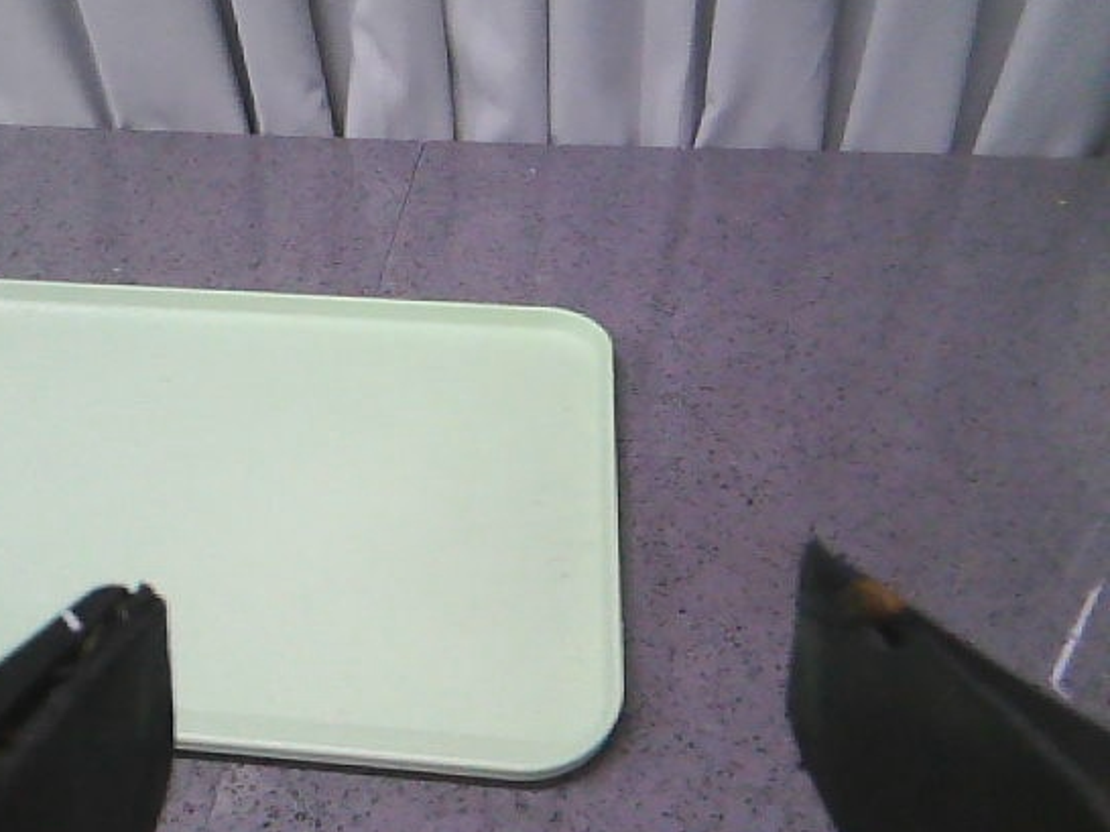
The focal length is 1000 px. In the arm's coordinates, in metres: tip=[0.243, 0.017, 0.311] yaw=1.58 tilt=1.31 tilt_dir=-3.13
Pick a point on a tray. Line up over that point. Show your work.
Tray: at (362, 495)
Going straight down, the gripper lands: below the picture
Offset right in the picture ~ -0.051 m
Offset up in the picture ~ 0.239 m
Picture right, in the arm's axes = (cos(yaw), sin(yaw)) = (cos(1.58), sin(1.58)) = (-0.009, 1.000)
Picture up, in the arm's axes = (-sin(yaw), cos(yaw)) = (-1.000, -0.009)
Move = offset right * picture right + offset up * picture up = -0.051 * (-0.009, 1.000) + 0.239 * (-1.000, -0.009) = (-0.239, -0.053) m
Target = tip + move = (0.243, 0.017) + (-0.239, -0.053) = (0.004, -0.036) m
Length of the move = sqrt((-0.239)**2 + (-0.053)**2) = 0.245 m
Lined up before moving (within 0.02 m)? 0.245 >= 0.02, so no
